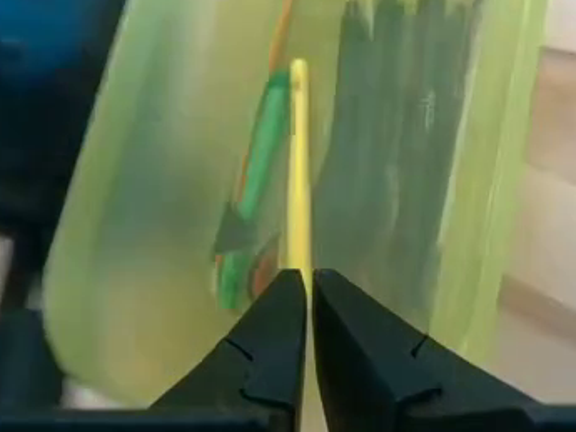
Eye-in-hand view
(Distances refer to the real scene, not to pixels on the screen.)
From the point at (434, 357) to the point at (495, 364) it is 168 mm.
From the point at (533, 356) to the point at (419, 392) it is 176 mm.
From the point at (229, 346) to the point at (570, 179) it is 195 mm.
